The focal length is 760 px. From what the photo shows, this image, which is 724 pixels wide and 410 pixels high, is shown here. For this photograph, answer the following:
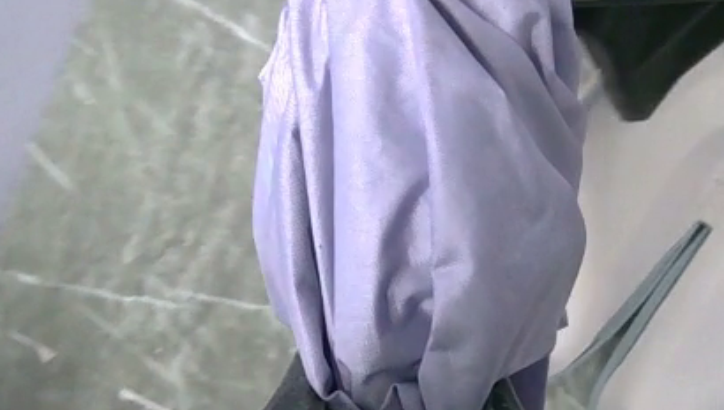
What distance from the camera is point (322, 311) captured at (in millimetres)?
112

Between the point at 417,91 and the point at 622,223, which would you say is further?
the point at 622,223

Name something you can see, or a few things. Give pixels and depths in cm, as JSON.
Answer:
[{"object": "umbrella", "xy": [424, 188], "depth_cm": 10.7}]

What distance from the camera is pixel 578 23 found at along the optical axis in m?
0.256

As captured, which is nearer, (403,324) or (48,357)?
(403,324)

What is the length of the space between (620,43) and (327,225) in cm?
19.8

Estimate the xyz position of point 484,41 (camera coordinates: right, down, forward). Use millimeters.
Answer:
(18, -24, 113)

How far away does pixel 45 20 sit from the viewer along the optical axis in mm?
566

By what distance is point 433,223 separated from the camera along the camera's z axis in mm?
105

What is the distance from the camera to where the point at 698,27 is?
270 millimetres

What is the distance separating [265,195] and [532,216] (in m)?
0.040

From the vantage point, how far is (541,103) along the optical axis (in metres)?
0.114

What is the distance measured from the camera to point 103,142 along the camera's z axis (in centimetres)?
53.7

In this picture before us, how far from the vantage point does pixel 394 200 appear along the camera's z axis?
105 mm

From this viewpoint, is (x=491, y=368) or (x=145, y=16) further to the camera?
(x=145, y=16)

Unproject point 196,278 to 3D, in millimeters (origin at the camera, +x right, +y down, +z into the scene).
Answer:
(-97, 45, 467)

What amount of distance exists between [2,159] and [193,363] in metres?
0.222

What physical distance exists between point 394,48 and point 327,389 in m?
0.049
